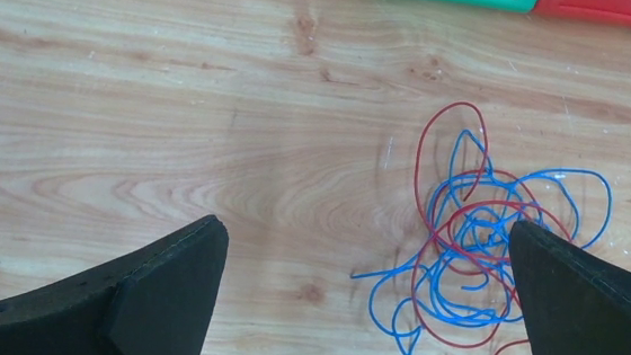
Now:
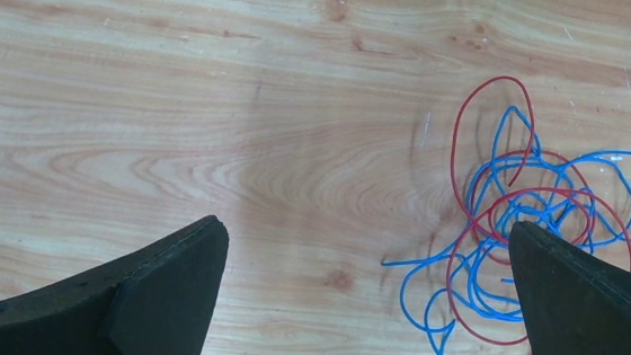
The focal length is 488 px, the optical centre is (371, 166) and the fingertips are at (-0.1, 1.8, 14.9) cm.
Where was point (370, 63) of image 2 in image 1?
[336, 92]
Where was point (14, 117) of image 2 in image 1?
out of view
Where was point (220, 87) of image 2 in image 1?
[198, 114]
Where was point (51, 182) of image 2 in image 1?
[33, 204]
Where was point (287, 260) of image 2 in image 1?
[262, 276]
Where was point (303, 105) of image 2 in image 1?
[276, 130]
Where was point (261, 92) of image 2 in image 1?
[237, 119]
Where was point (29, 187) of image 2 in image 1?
[11, 210]
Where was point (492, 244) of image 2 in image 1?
[452, 256]
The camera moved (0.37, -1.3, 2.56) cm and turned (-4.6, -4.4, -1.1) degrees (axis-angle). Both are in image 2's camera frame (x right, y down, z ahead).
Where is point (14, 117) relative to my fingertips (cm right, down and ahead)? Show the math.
Same point in image 1: out of view, so can't triangulate
Estimated depth ~ 26.2 cm
Right of the camera ~ -19.5 cm
Down from the camera ~ -2.6 cm
From the fingertips = (right, down, depth) - fingertips = (-19.5, -2.6, 26.2) - (-0.1, 1.8, 14.9) = (-19.4, -4.4, 11.3) cm
Would closing now pinch that exact spot? no
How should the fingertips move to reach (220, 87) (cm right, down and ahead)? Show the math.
Same point in image 1: (198, 114)
Lens distortion: small
Without the rotation = (198, 114) rotated by (4.6, 4.4, 1.1) degrees = (239, 73)
Disparity in x = 239 - 220 = 19 px
Pixels from centre = 239 - 371 = -132 px
Depth = (focal length * move right - pixels from centre * move ahead) / disparity = (488 * 0.37 - (-132) * 2.56) / 19 = (180.56 - (-337.92)) / 19 = 518.48 / 19 = 27.3 cm
Right of the camera = (x - centre x) * depth / focal length = (220 - 371) * 27.3 / 488 = -8.4 cm
Down from the camera = (y - centre y) * depth / focal length = (87 - 166) * 27.3 / 488 = -4.4 cm
From the fingertips = (right, down, depth) - fingertips = (-8.4, -4.4, 27.3) - (-0.1, 1.8, 14.9) = (-8.3, -6.2, 12.4) cm
Would closing now pinch that exact spot? no
